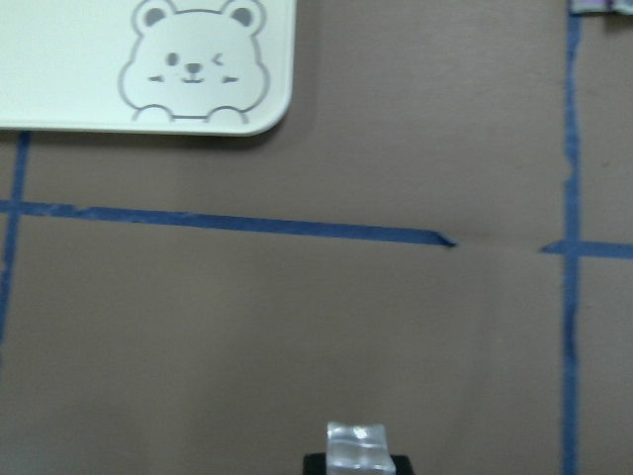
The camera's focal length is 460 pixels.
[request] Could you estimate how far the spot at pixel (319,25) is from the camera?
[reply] 335 mm.
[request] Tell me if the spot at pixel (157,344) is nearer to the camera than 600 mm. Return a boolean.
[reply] True
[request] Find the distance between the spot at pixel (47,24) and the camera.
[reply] 356 mm.
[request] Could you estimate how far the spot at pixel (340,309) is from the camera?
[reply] 311 mm.
